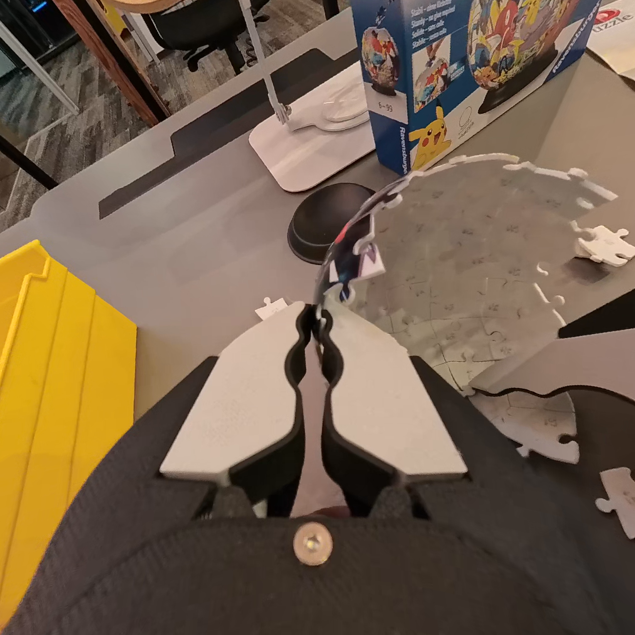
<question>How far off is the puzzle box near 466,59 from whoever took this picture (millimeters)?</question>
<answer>The camera is 226 mm from the puzzle box near 466,59.</answer>
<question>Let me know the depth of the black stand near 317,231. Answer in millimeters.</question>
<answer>267 mm.</answer>
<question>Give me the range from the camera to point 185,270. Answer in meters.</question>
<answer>The depth is 0.317 m.</answer>
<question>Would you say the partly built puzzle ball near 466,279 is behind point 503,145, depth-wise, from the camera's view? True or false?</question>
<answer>false</answer>
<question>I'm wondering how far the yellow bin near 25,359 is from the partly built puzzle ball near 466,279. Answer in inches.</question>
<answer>~9.9 in</answer>
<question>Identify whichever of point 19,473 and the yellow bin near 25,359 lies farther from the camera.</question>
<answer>It would be the yellow bin near 25,359.</answer>
